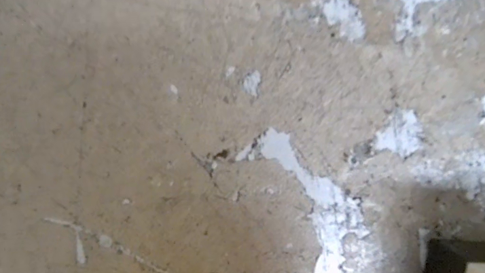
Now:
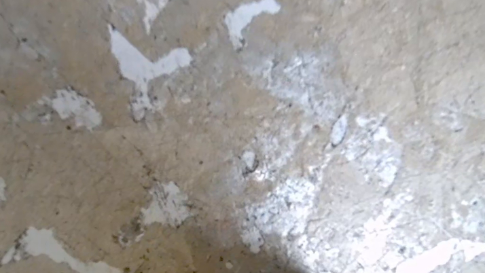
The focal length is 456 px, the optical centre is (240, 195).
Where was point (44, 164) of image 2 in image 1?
[301, 67]
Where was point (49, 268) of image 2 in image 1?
[277, 174]
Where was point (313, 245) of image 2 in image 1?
out of view
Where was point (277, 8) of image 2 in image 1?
out of view
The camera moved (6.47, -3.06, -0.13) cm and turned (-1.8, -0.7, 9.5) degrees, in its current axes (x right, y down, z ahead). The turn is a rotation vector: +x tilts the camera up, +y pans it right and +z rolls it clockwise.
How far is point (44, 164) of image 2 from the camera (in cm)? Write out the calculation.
Match in image 1: (301, 67)
Lens distortion: small, but non-square pixels can throw off triangulation
Estimated depth ~ 12.3 cm
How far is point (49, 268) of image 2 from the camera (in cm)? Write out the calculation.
Match in image 1: (277, 174)
Lens distortion: small
With the camera's turn undone = (277, 174) rotated by (1.8, 0.7, -9.5) degrees = (277, 153)
Disparity in x = 277 - 49 = 228 px
Pixels from centre = 277 - 240 = 37 px
Depth = (focal length * move right - pixels from centre * move ahead) / disparity = (456 * 6.47 - 37 * (-0.13)) / 228 = (2950.32 - (-4.81)) / 228 = 2955.13 / 228 = 13.0 cm
